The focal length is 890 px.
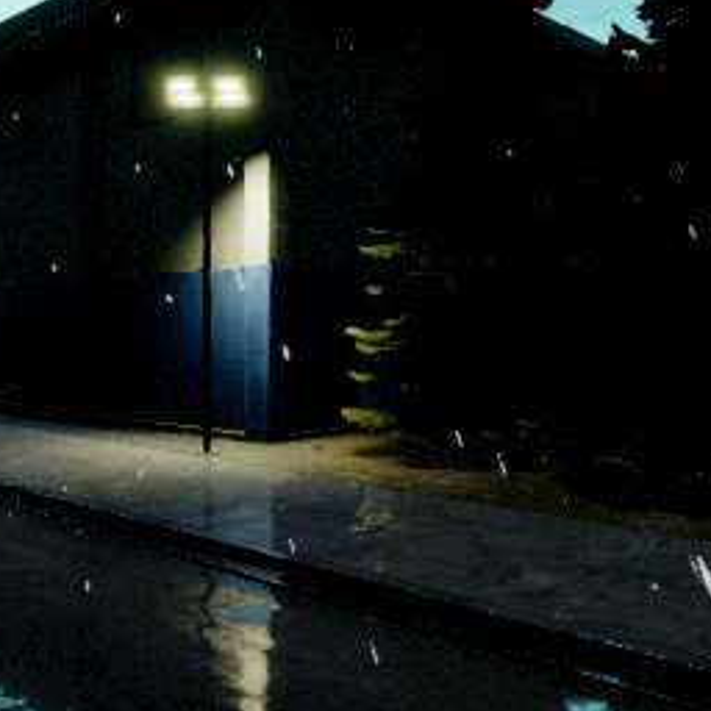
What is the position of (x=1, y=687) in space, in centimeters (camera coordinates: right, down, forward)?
(-354, 327, 859)

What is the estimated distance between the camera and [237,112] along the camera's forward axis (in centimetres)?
2702

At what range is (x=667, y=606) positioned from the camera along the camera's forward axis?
10976 mm

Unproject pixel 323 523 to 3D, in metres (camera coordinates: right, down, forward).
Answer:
(-0.63, 2.78, 14.97)

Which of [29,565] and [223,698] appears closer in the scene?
[223,698]

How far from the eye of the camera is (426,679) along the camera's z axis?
923cm

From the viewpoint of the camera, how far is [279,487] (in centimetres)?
1819

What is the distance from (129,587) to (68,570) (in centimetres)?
131

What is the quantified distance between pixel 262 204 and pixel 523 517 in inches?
532

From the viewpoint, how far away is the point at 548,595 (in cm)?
1128

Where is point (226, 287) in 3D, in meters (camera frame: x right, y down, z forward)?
(-4.20, -2.15, 27.55)

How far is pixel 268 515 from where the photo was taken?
1552 cm

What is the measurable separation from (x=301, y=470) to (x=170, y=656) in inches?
459

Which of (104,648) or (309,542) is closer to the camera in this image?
(104,648)

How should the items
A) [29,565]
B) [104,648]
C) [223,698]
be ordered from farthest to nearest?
[29,565] → [104,648] → [223,698]

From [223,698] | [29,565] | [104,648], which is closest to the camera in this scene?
[223,698]

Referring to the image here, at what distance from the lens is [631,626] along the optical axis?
10.2m

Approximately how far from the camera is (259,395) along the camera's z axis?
26.0 meters

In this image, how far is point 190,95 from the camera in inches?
935

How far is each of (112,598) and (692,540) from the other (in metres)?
8.79

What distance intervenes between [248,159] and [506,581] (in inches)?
687

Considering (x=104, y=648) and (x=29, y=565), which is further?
(x=29, y=565)

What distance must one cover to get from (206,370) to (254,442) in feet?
11.5
